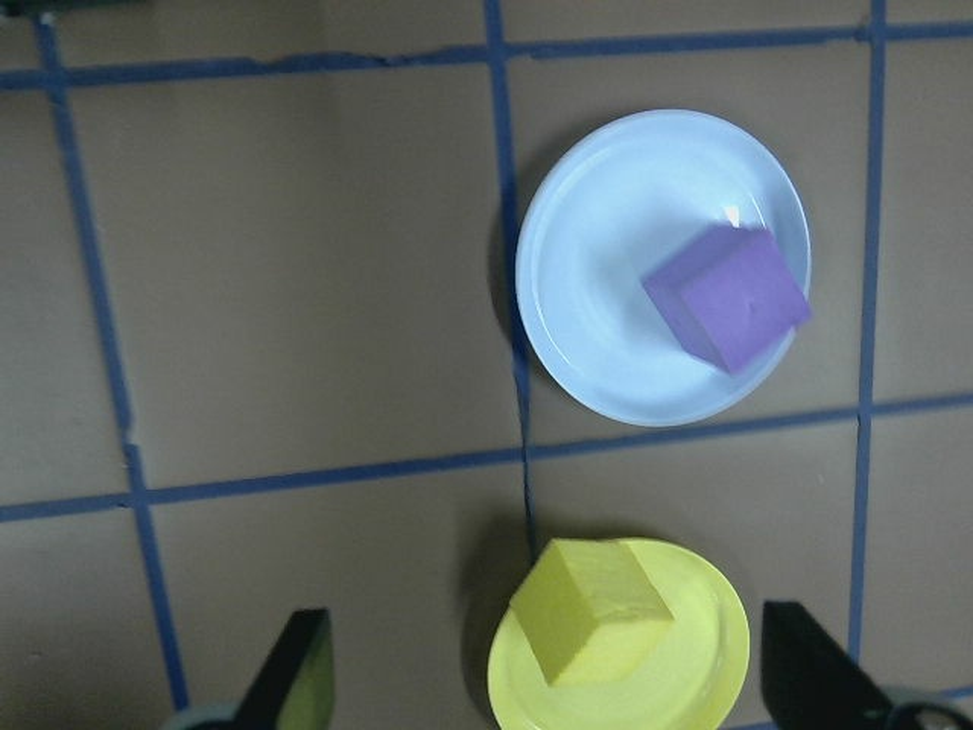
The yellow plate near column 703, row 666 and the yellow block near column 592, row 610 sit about sixteen centimetres from each other.
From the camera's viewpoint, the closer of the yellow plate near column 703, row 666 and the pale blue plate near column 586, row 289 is the pale blue plate.
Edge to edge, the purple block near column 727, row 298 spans eight centimetres.
